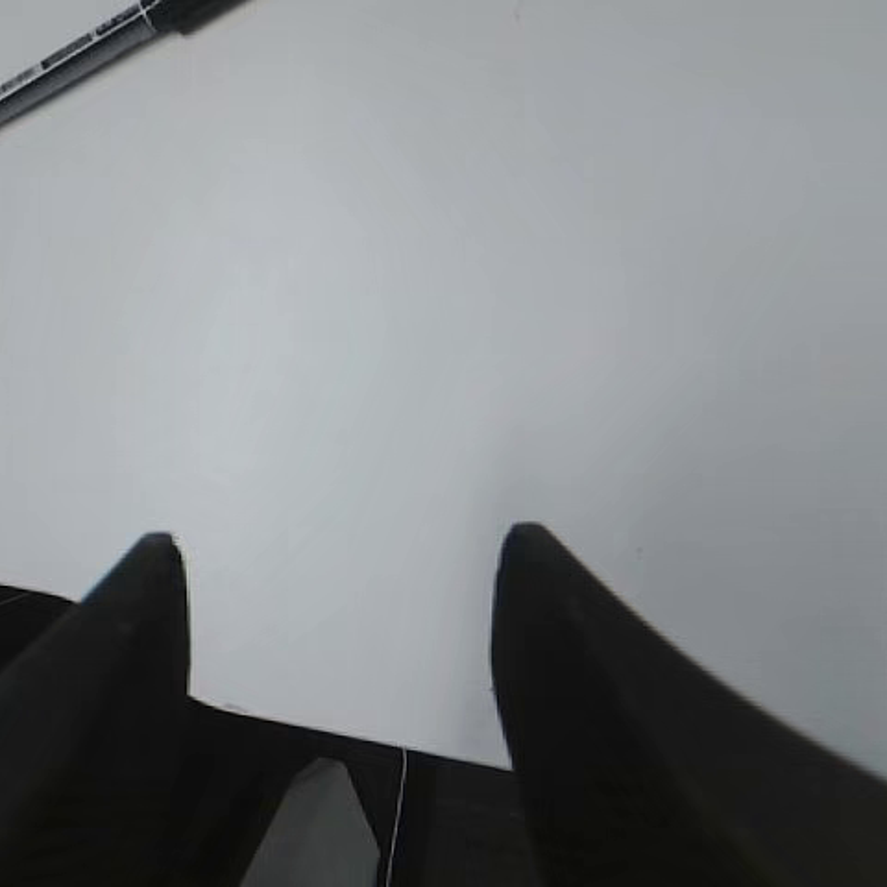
**Depth reading at the pen at (x=71, y=65)?
A: 16.7cm
B: 28.6cm**
B

**The pen at (x=71, y=65) — how much sideways and how much up or down to line up?
A: right 8.1cm / up 5.3cm
B: right 8.1cm / down 5.3cm
C: left 8.1cm / up 5.3cm
D: left 8.1cm / down 5.3cm**
C

